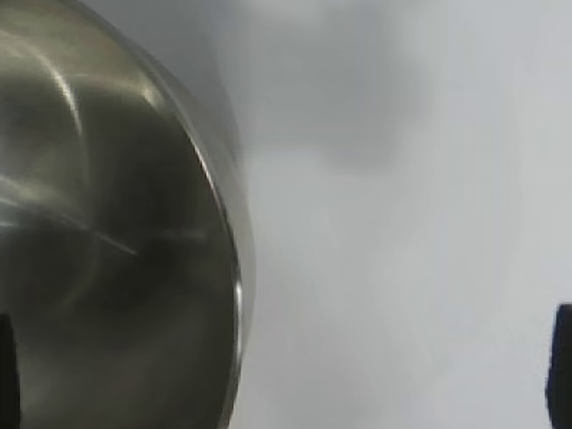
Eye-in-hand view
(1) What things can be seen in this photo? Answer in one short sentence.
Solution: A shiny metal bowl-like container on a pale surface, with dark gripper tips at the left and right edges.
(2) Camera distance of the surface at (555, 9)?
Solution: About 6.7 inches
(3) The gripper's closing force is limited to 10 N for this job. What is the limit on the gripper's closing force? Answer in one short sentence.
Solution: The closing force is limited to 10 N.
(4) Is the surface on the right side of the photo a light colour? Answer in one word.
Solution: Yes
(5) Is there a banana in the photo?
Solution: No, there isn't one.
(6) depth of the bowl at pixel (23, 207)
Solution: About 8.2 inches
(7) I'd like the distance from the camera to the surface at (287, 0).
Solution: About 7.3 inches
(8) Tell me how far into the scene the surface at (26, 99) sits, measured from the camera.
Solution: About 7.9 inches
